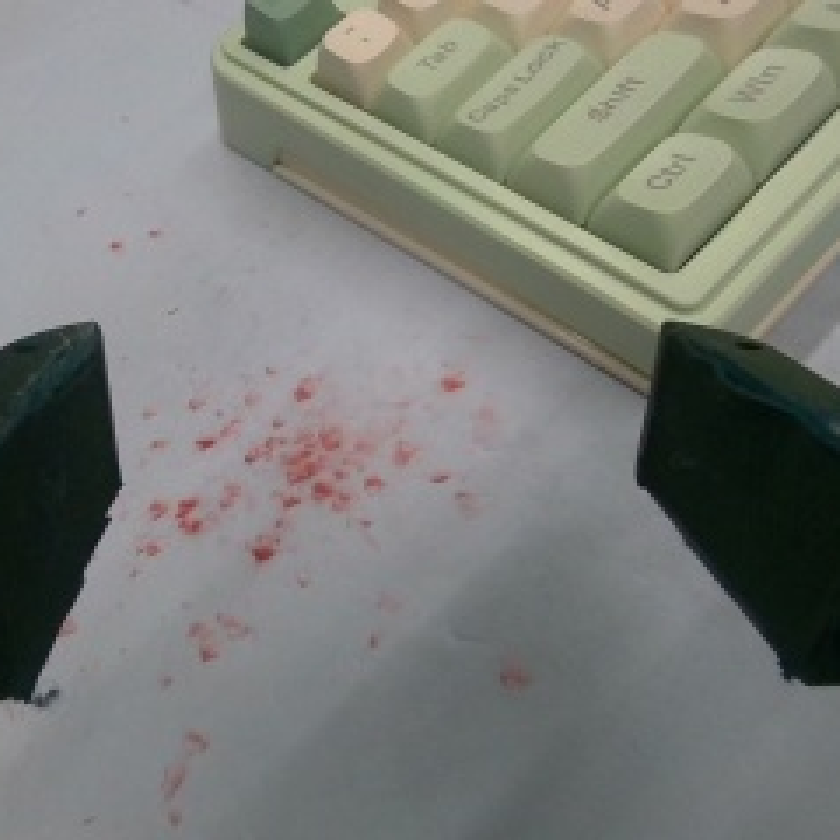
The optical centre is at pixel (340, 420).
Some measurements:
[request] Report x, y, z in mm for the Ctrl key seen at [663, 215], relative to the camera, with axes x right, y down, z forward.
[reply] [52, -33, 123]
